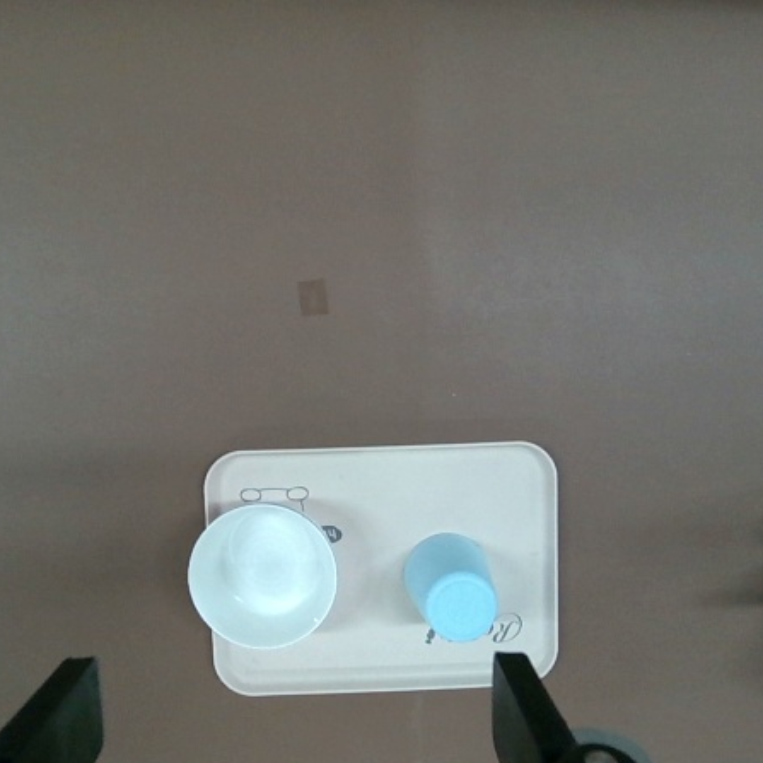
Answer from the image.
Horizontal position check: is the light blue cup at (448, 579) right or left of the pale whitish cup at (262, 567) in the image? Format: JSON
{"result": "right"}
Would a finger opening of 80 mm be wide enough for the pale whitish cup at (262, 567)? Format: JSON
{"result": false}
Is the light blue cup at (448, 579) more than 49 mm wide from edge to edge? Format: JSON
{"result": true}
